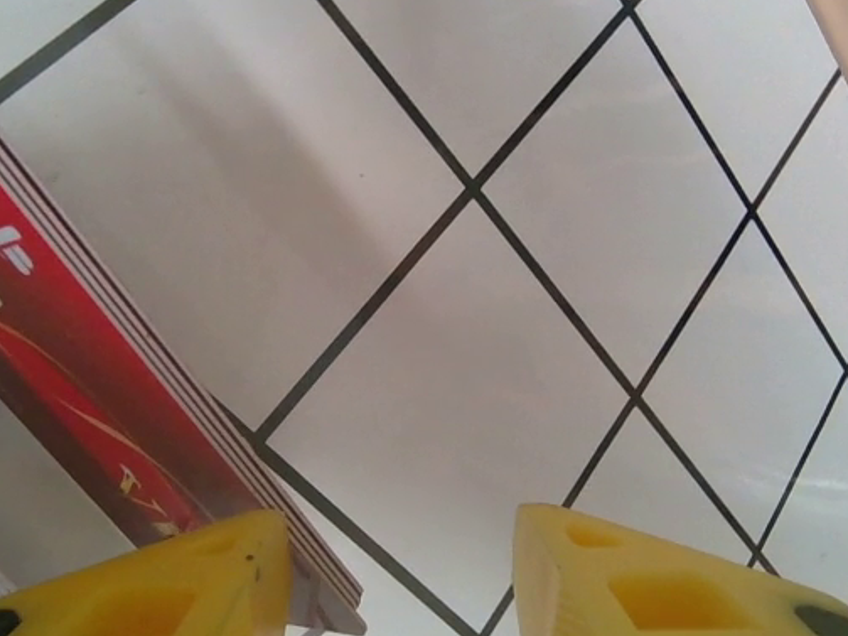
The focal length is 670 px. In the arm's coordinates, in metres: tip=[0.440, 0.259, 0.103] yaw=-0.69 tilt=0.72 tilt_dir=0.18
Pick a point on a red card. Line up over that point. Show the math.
Red card: at (51, 339)
Where the gripper would land: (229, 453)
Gap right in the picture: about -0.044 m
Gap up in the picture: about 0.028 m
Picture right, in the arm's axes = (cos(yaw), sin(yaw)) = (cos(-0.69), sin(-0.69)) = (0.771, -0.637)
Picture up, in the arm's axes = (-sin(yaw), cos(yaw)) = (0.637, 0.771)
Move = gap right * picture right + gap up * picture up = -0.044 * (0.771, -0.637) + 0.028 * (0.637, 0.771) = (-0.016, 0.050) m
Goal = tip + move = (0.440, 0.259) + (-0.016, 0.050) = (0.424, 0.309) m
Length of the move = sqrt((-0.016)^2 + 0.050^2) = 0.052 m
Lined up already (within 0.02 m)? 0.052 >= 0.02, so no
